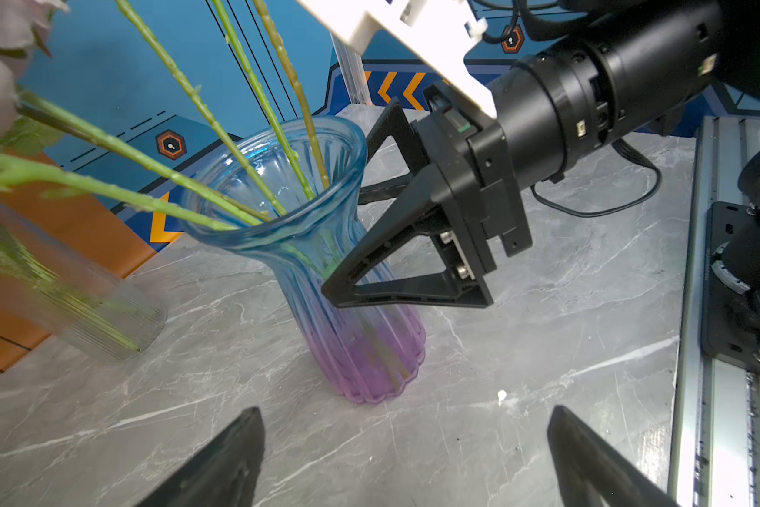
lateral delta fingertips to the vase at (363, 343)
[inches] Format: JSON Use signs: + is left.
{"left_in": 1.2}
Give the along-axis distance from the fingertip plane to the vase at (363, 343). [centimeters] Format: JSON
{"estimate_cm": 11.1}
